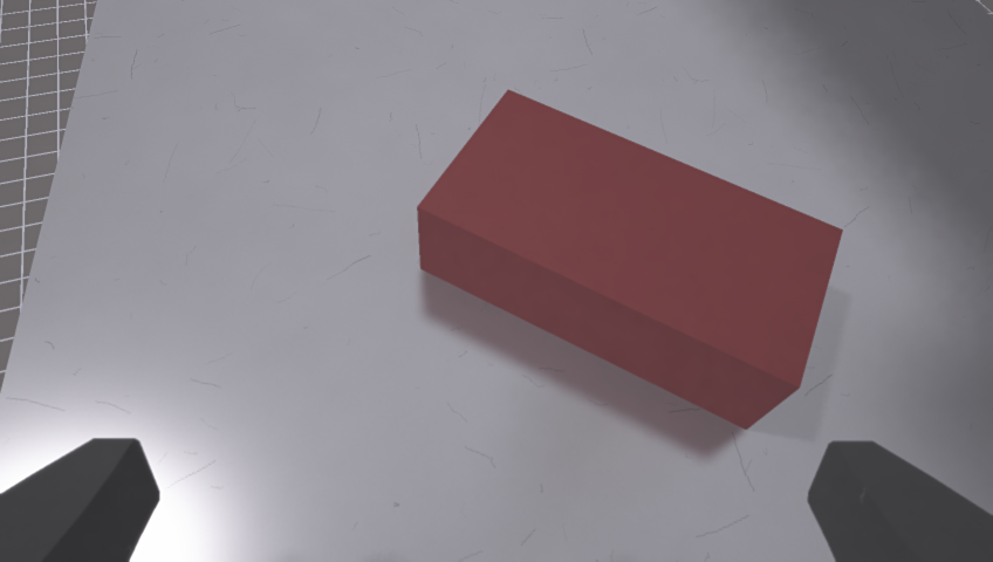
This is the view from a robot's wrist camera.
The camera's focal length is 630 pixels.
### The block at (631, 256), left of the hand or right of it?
The block at (631, 256) is positioned to the gripper's right.

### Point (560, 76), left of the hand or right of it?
Point (560, 76) is positioned to the gripper's right.

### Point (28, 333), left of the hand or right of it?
Point (28, 333) is positioned to the gripper's left.

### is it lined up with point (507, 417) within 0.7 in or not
no

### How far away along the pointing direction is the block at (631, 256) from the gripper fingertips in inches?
Along the gripper's pointing direction, the block at (631, 256) lies ahead of the fingertips by 2.9 in.

